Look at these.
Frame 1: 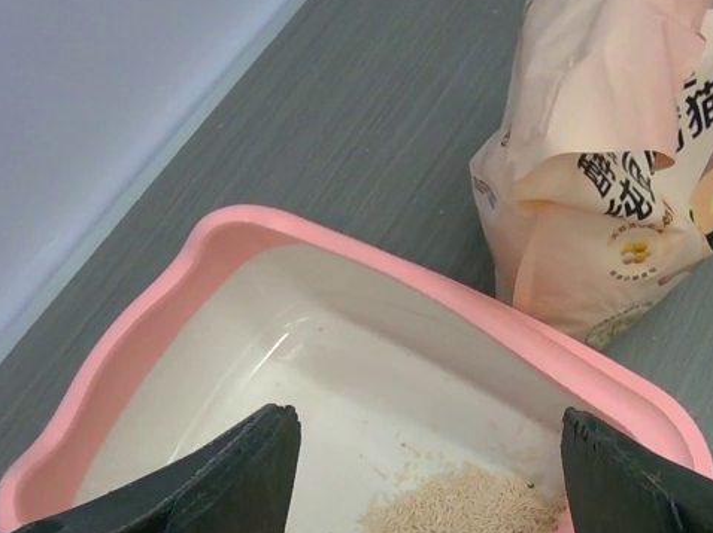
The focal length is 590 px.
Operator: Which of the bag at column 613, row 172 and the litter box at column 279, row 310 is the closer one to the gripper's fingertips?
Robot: bag
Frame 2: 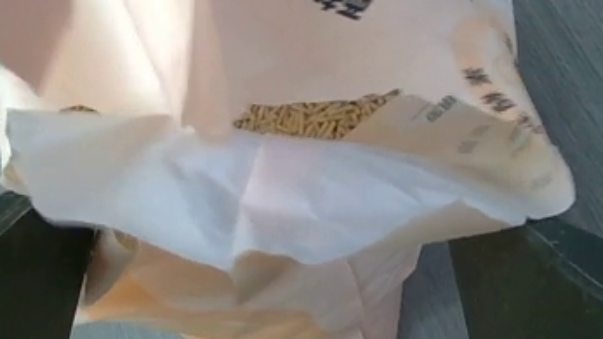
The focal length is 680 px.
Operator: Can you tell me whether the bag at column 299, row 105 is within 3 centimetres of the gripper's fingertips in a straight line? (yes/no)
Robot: No
